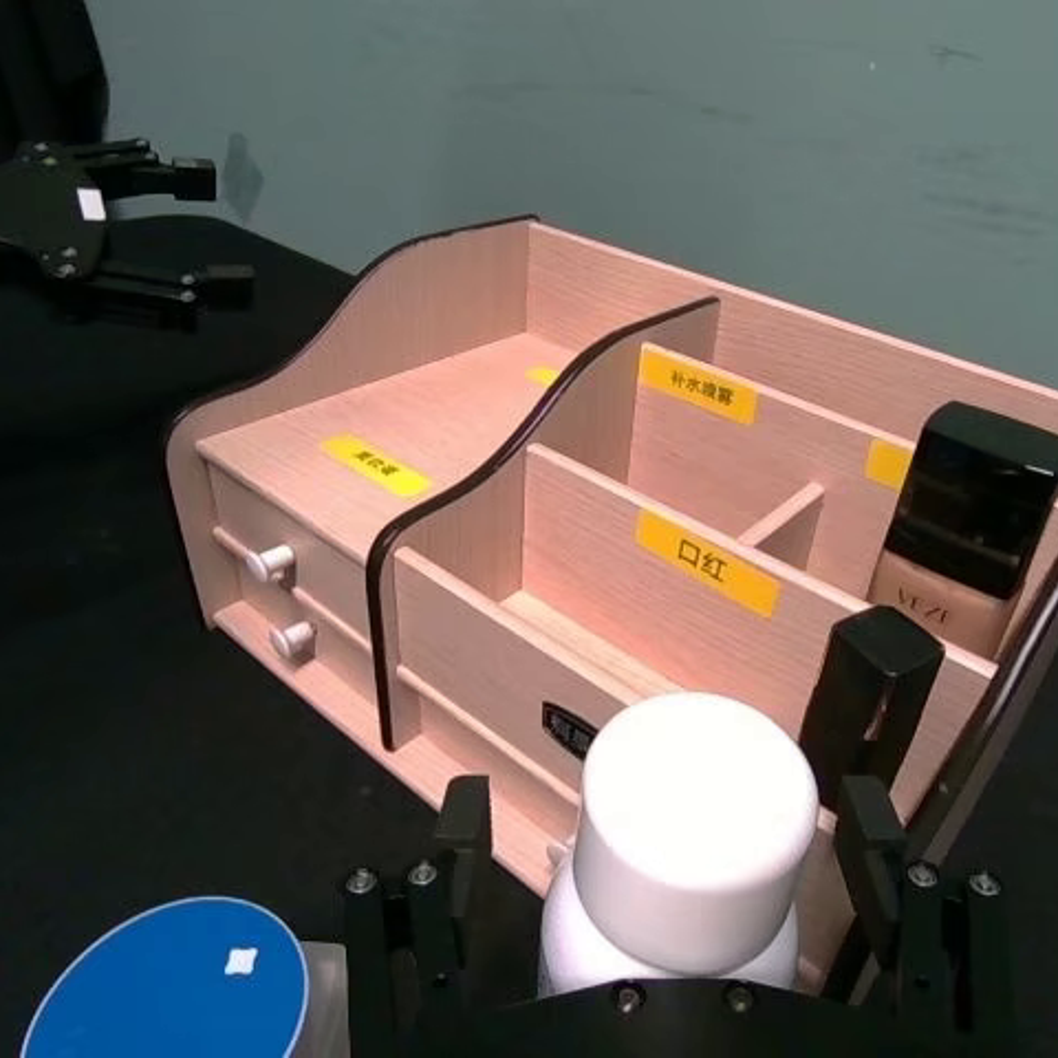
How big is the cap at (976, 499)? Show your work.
Actual size ≈ 4.6 cm
Edges: (946, 576), (1009, 419)
Size in the image = √((1009 - 946)² + (576 - 419)²) = 169 px
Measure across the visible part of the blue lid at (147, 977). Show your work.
Actual size ≈ 5.1 cm
Edges: (60, 977), (305, 977)
Size in the image = 305 - 60 = 245 px
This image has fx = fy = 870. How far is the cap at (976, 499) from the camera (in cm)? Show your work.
Distance from the camera = focal length × actual size / size in the image = 870 × 4.6 / 169 = 23.7 cm
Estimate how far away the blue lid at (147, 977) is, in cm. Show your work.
Distance from the camera = focal length × actual size / size in the image = 870 × 5.1 / 245 = 18.1 cm
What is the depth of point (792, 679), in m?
0.253
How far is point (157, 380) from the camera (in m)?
0.530
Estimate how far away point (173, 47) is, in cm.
76.8
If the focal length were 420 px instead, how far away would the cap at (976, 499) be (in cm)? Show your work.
Distance from the camera = focal length × actual size / size in the image = 420 × 4.6 / 169 = 11.4 cm
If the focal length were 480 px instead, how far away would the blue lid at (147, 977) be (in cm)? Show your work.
Distance from the camera = focal length × actual size / size in the image = 480 × 5.1 / 245 = 10.0 cm
